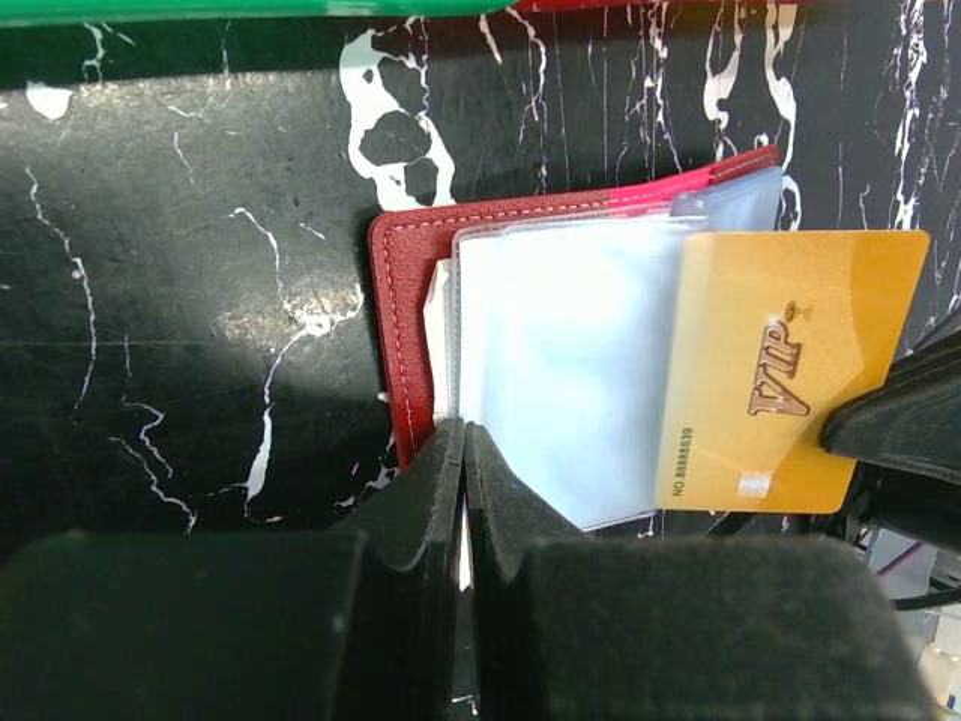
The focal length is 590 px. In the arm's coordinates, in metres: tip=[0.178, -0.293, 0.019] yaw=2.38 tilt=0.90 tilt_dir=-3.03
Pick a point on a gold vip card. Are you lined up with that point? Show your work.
Gold vip card: pixel (783, 376)
Spot straight below the gripper: (448, 430)
Error right in the picture ≈ 0.068 m
Error up in the picture ≈ 0.015 m
Picture right, in the arm's axes = (cos(yaw), sin(yaw)) = (cos(2.38), sin(2.38)) = (-0.724, 0.690)
Picture up, in the arm's axes = (-sin(yaw), cos(yaw)) = (-0.690, -0.724)
Move = error right × picture right + error up × picture up = 0.068 × (-0.724, 0.690) + 0.015 × (-0.690, -0.724) = (-0.060, 0.036) m
Target = tip + move = (0.178, -0.293) + (-0.060, 0.036) = (0.118, -0.257) m
Distance to move = √((-0.060)² + 0.036²) = 0.070 m
Lined up (within 0.02 m)? 0.070 ≥ 0.02, so no
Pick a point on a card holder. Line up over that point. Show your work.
Card holder: pixel (392, 302)
Spot straight below the gripper: (448, 430)
Error right in the picture ≈ -0.018 m
Error up in the picture ≈ 0.035 m
Picture right, in the arm's axes = (cos(yaw), sin(yaw)) = (cos(2.38), sin(2.38)) = (-0.724, 0.690)
Picture up, in the arm's axes = (-sin(yaw), cos(yaw)) = (-0.690, -0.724)
Move = error right × picture right + error up × picture up = -0.018 × (-0.724, 0.690) + 0.035 × (-0.690, -0.724) = (-0.011, -0.038) m
Target = tip + move = (0.178, -0.293) + (-0.011, -0.038) = (0.167, -0.331) m
Distance to move = √((-0.011)² + (-0.038)²) = 0.040 m
Lined up before the move (within 0.02 m)? 0.040 ≥ 0.02, so no
